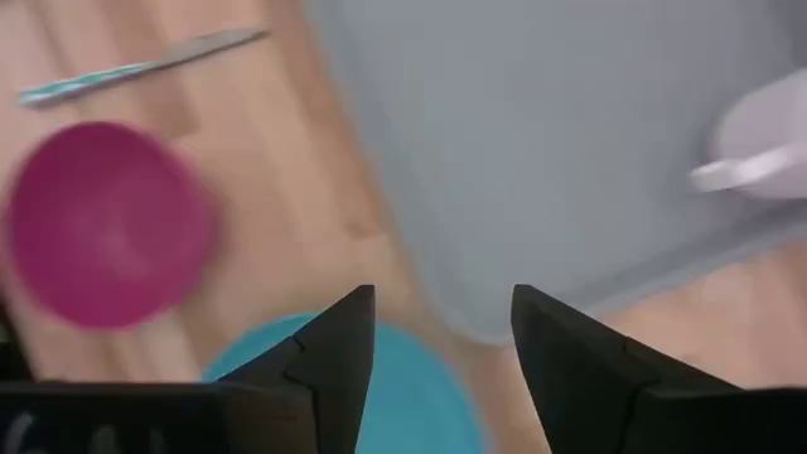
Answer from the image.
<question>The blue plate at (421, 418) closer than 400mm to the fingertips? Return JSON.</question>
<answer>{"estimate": true}</answer>
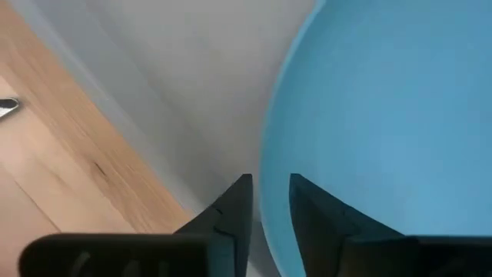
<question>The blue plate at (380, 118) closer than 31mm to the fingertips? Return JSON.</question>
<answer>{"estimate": false}</answer>
